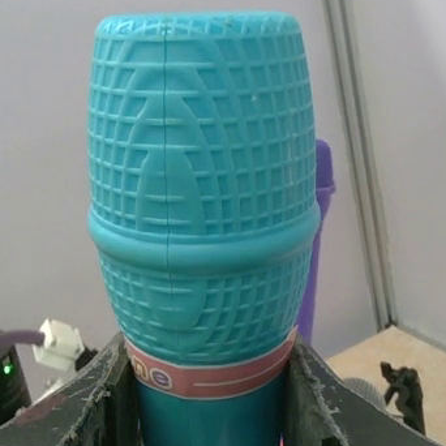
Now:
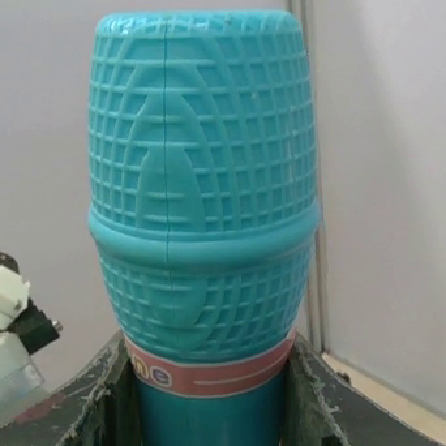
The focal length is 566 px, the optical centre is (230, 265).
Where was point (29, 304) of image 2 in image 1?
moved
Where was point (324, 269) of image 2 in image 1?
[386, 239]
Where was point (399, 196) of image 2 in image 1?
out of view
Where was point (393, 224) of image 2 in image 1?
out of view
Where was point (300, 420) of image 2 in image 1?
on the gripper
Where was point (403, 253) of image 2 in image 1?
out of view
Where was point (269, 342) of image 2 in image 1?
on the gripper
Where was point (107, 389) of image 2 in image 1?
on the gripper
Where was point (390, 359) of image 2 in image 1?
out of view
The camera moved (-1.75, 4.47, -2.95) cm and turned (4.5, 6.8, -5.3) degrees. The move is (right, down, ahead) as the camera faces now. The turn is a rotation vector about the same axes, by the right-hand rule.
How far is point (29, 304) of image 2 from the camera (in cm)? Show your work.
Same point in image 1: it moved, so can't triangulate
Estimated depth ≈ 22.8 cm
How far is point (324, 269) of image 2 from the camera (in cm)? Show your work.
Same point in image 1: (386, 239)
Lens distortion: small
Without the rotation = (386, 239) rotated by (-4.5, -6.8, 5.3) degrees = (315, 295)
Disparity in y = 295 − 269 = 26 px
Pixels from centre = 295 − 265 = 30 px
Depth = (focal length × move down − pixels from centre × move ahead) / disparity = (566 × 4.47 − 30 × (-2.95)) / 26 = (2530.02 − (-88.5)) / 26 = 2618.52 / 26 = 100.7 cm
